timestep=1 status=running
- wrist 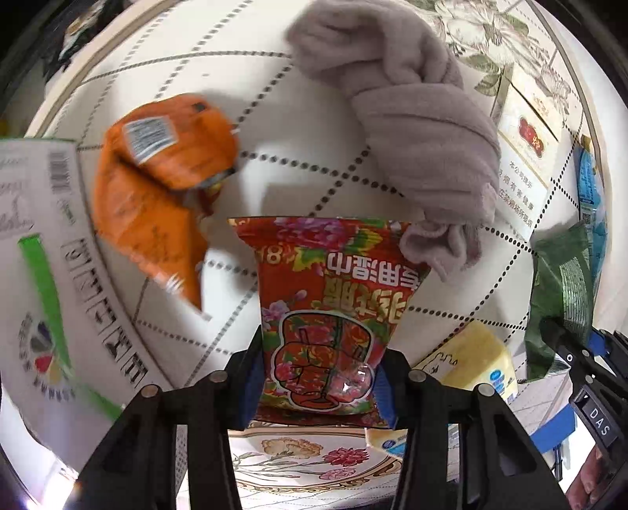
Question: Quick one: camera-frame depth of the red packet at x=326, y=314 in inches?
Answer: 3.3 in

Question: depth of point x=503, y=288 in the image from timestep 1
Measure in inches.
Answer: 4.2 in

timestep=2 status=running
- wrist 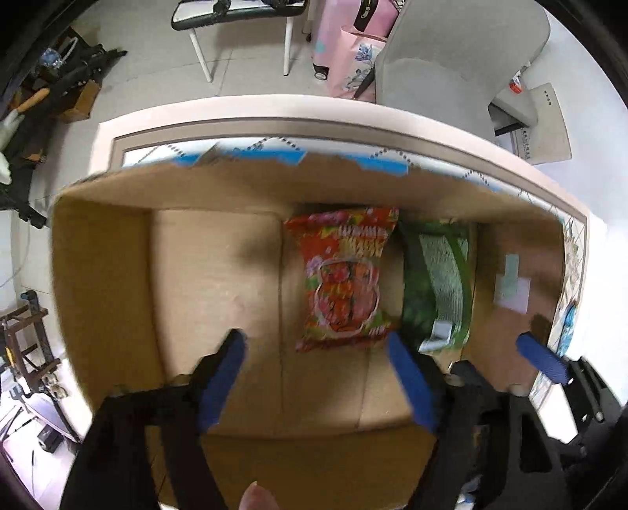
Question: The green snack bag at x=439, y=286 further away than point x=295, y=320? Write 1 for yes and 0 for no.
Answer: 0

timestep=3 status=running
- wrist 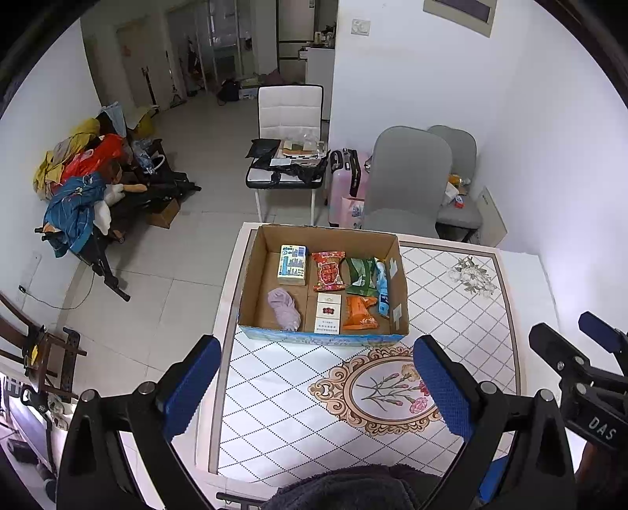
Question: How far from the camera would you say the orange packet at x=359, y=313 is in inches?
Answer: 19.9 in

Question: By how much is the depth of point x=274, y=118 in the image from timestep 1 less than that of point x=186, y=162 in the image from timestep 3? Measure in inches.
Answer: 77.3 in

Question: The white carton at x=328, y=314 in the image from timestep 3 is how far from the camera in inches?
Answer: 21.6 in

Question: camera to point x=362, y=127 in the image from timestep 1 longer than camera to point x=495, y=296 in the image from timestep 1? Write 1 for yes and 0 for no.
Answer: 0

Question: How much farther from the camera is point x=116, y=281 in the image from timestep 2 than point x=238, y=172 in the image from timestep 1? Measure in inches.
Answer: 1.5 in

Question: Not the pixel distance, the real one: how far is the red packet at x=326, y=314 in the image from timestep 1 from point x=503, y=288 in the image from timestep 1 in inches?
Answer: 4.2 in

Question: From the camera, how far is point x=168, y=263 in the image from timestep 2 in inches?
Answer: 6.9 in

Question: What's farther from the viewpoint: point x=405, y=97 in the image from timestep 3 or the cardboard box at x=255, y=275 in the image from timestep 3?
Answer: point x=405, y=97 in the image from timestep 3

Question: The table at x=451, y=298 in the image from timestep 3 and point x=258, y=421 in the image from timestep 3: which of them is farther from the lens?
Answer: the table at x=451, y=298 in the image from timestep 3

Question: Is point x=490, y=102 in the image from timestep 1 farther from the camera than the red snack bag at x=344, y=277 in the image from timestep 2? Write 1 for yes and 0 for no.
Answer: 0

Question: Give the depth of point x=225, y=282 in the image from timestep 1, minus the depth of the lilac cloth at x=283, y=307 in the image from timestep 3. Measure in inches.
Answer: -16.1 in

